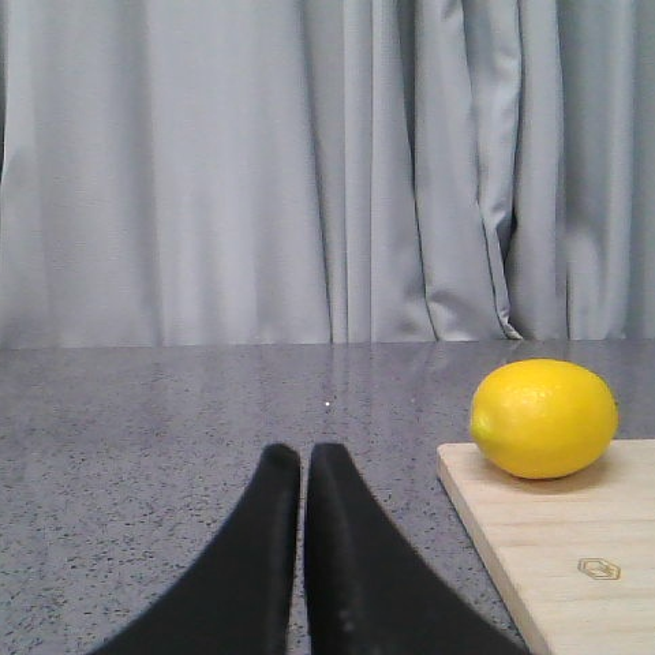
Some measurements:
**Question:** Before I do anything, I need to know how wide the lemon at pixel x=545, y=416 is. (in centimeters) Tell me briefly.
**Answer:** The true width of the lemon at pixel x=545, y=416 is 7.7 centimeters.

